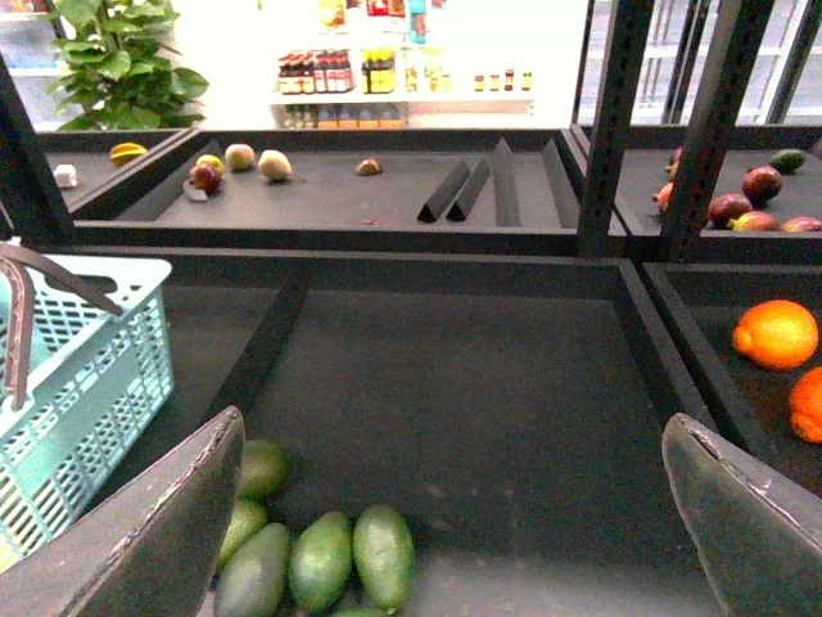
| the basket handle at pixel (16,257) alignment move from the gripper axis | 30.5 cm left, 8.3 cm down |
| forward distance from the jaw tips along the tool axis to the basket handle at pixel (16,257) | 27.3 cm |
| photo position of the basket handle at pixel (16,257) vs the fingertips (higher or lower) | higher |
